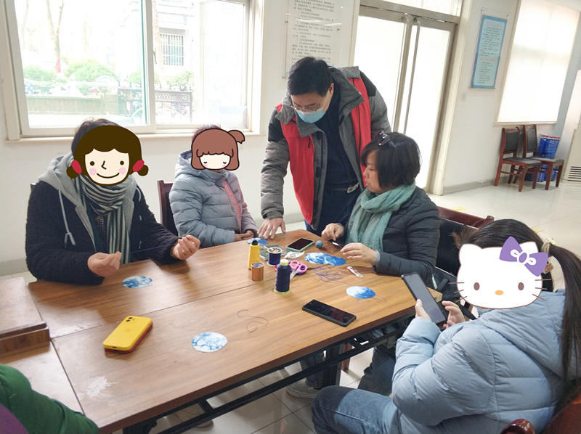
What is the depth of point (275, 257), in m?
1.781
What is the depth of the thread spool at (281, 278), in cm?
156.7
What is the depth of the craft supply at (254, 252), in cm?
175.6
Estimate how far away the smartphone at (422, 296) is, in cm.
136.3
